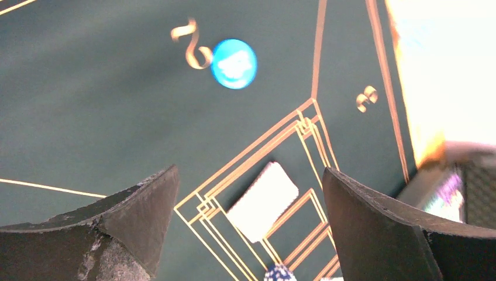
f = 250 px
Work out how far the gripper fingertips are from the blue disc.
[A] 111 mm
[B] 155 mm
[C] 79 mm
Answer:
[B] 155 mm
